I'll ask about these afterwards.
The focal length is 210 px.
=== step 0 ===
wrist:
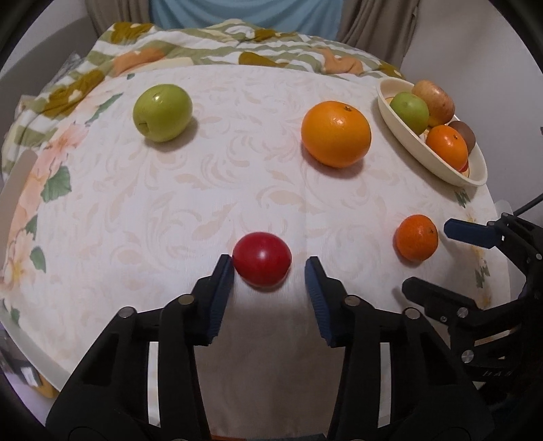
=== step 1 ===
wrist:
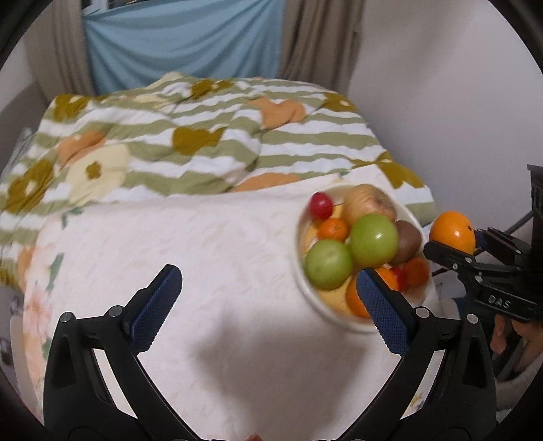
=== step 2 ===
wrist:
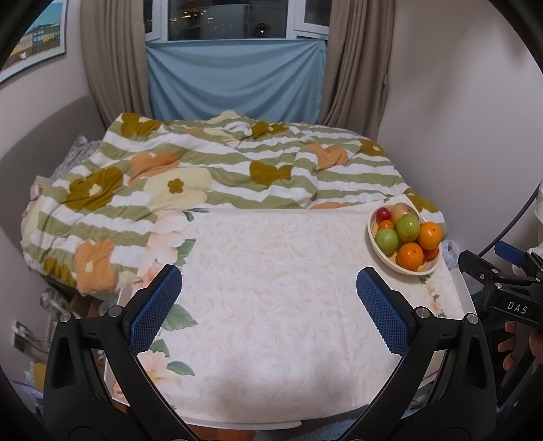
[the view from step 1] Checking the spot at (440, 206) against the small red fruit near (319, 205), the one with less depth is the small red fruit near (319, 205).
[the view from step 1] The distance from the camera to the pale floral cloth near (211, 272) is 223 mm.
